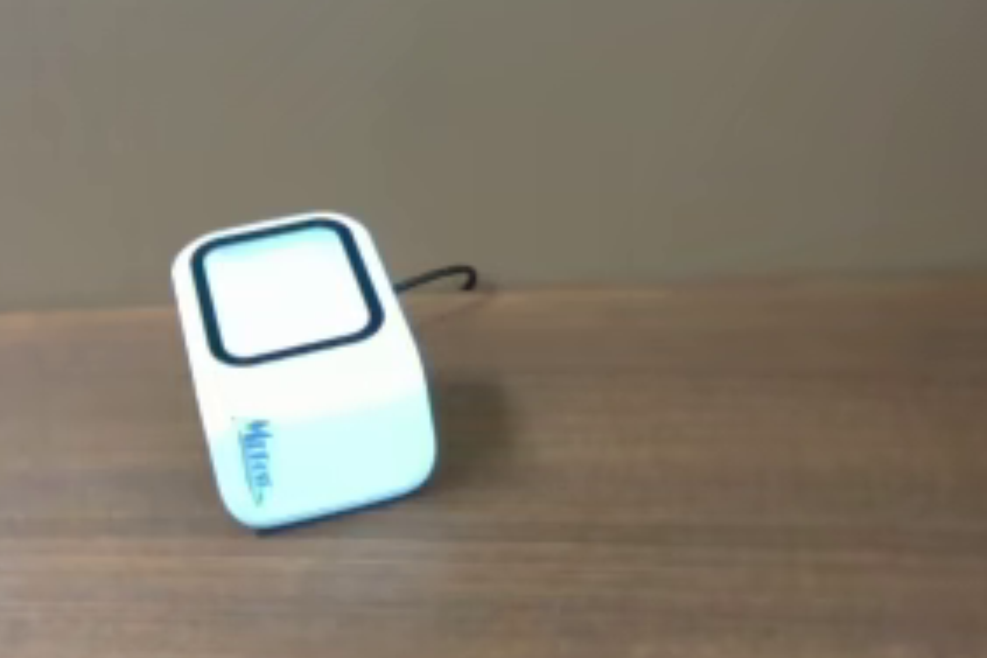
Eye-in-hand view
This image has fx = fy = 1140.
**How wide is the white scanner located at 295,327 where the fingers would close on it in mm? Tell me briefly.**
Approximately 86mm.

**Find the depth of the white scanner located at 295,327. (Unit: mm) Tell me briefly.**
The camera is 462mm from the white scanner located at 295,327.

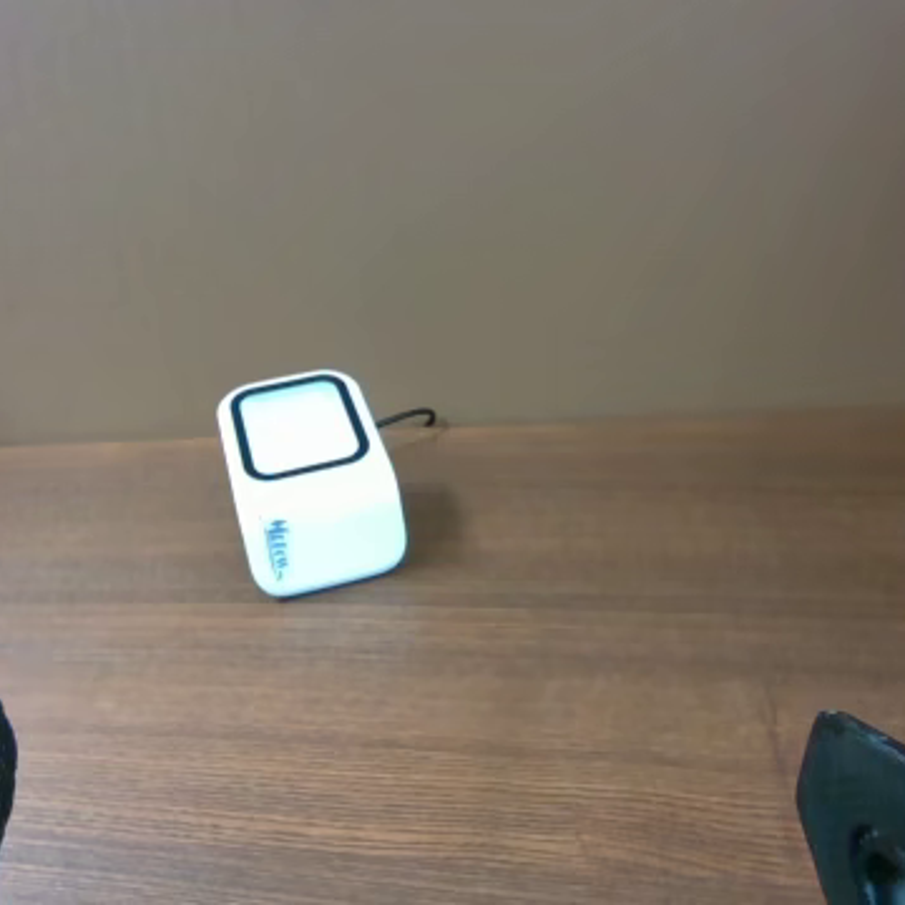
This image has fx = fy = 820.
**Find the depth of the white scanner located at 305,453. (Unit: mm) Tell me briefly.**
The camera is 462mm from the white scanner located at 305,453.

